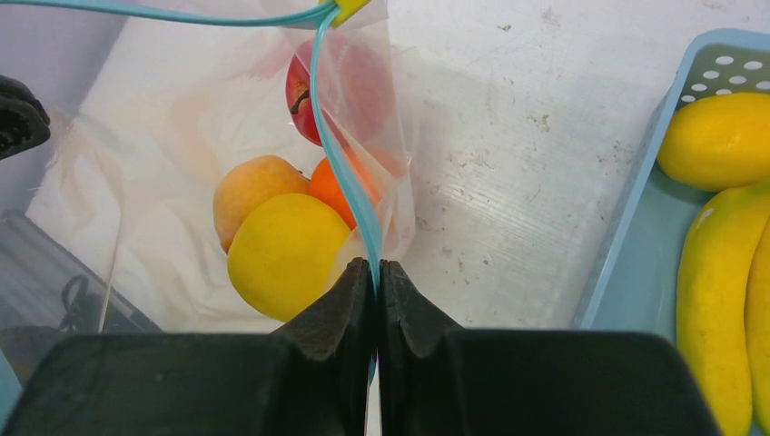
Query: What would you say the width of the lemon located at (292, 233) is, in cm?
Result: It measures about 5.8cm.
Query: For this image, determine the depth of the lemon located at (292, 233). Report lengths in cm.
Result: 22.9cm.
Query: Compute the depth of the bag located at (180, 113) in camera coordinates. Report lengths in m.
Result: It's 0.450m away.
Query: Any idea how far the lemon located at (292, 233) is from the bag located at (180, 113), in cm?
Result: Approximately 31.2cm.
